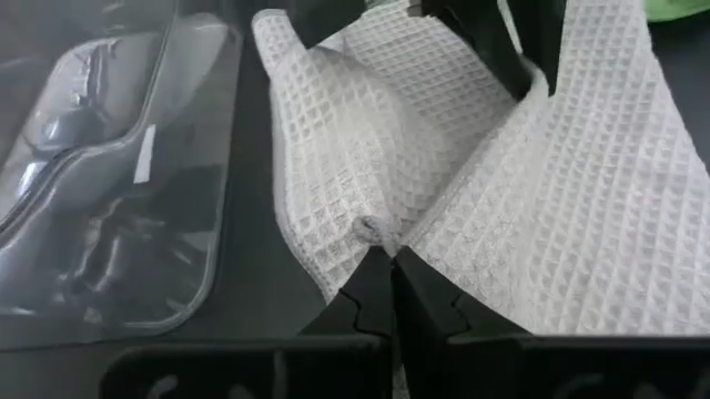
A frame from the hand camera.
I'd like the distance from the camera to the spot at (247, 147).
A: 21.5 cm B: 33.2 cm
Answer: A
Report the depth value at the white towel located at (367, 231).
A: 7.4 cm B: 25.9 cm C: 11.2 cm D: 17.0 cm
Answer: C
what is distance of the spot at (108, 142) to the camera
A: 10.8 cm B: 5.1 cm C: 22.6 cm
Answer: C
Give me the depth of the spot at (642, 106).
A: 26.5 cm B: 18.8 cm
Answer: B
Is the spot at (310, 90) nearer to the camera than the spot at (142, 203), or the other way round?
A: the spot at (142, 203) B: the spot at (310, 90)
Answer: B
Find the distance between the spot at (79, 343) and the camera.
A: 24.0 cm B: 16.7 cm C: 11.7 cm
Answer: B
